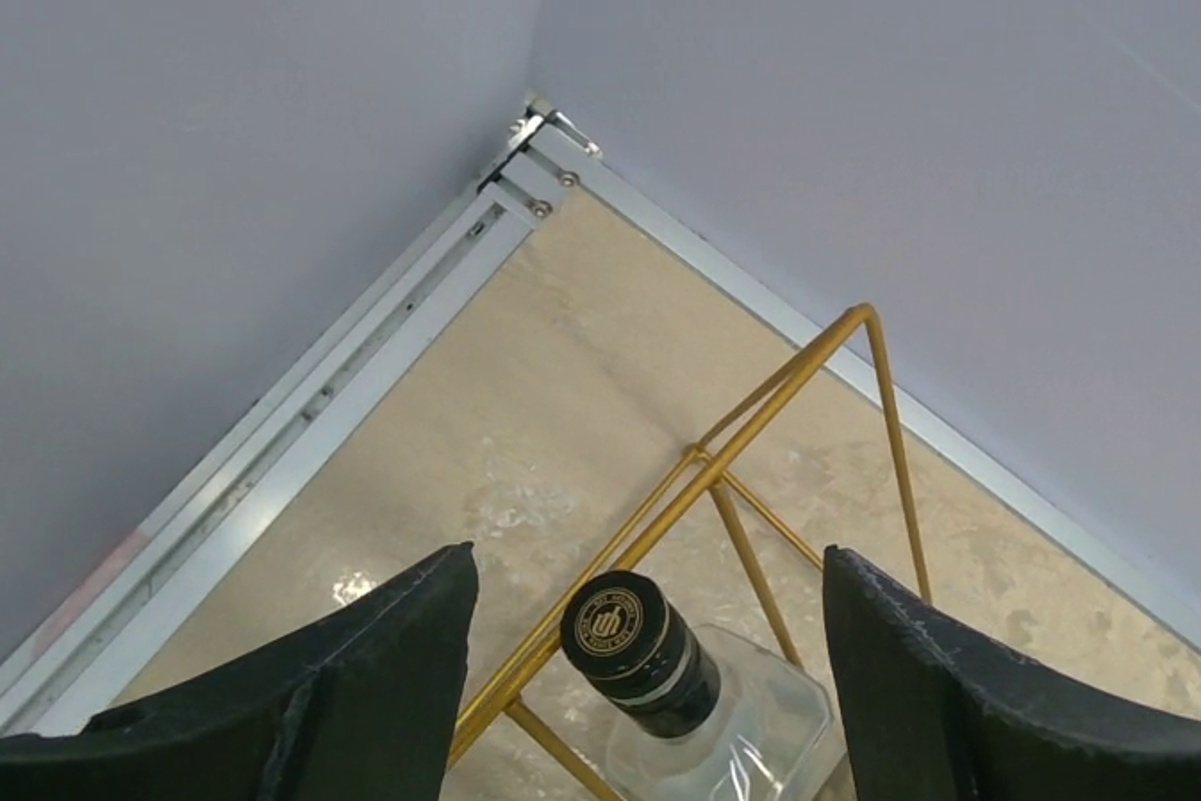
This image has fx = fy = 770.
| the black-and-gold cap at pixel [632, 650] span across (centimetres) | 2.7 |
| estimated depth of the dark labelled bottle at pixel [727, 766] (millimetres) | 234 |
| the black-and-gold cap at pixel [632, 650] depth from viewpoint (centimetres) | 18.7 |
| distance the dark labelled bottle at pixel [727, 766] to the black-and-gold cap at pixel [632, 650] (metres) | 0.073 |
